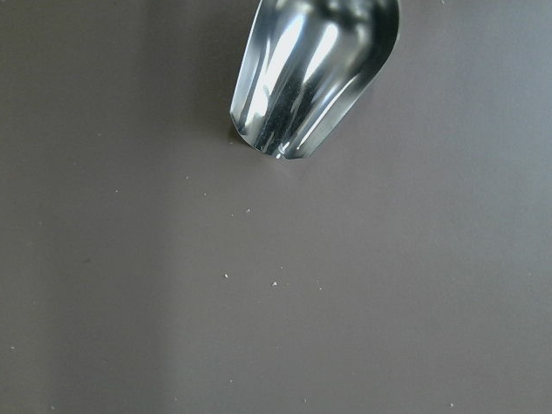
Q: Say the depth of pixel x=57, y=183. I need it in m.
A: 0.30 meters.
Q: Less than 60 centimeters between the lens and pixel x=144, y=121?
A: Yes.
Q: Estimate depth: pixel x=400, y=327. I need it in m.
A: 0.34 meters, roughly.
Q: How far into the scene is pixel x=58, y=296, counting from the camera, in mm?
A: Roughly 309 millimeters.
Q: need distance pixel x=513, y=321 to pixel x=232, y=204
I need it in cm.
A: Estimated: 26 centimeters.
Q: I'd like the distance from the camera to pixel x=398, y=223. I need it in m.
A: The depth is 0.33 meters.
